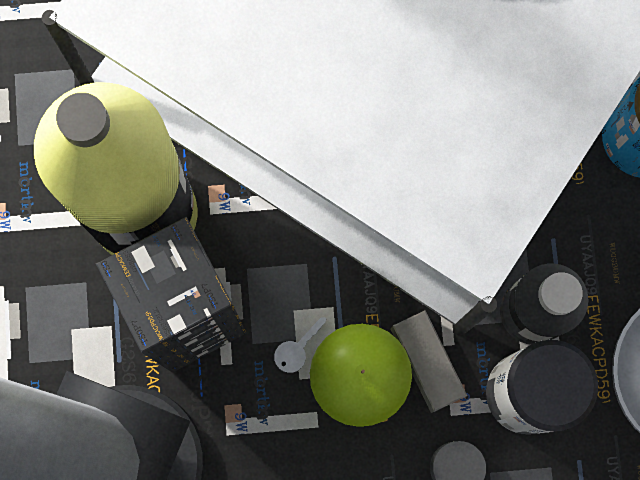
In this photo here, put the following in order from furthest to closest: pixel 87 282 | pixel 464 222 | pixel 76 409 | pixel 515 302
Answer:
1. pixel 87 282
2. pixel 515 302
3. pixel 464 222
4. pixel 76 409

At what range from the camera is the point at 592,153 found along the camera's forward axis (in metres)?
1.10

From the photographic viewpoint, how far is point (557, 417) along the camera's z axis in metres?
0.95

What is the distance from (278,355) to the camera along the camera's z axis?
1.07 m

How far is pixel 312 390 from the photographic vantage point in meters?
1.03

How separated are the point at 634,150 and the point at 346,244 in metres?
0.24

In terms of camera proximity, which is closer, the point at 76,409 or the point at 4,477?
the point at 4,477

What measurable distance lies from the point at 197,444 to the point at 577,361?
0.30 m

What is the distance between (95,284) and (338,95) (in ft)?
0.93

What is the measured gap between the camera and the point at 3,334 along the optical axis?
1.07 m

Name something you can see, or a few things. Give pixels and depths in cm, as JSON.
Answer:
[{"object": "can", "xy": [542, 388], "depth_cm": 95.1}, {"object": "bottle", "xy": [544, 304], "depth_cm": 96.2}]

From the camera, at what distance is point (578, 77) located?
93.6cm

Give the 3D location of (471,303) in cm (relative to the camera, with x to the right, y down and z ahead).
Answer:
(12.3, 5.2, 107.4)

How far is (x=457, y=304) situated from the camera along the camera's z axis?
1.07 m

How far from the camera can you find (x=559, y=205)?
109.7 centimetres

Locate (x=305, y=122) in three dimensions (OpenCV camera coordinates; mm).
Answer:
(-10, -83, 929)

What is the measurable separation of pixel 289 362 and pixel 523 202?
25.6 cm

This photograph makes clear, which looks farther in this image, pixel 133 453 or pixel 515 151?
pixel 515 151
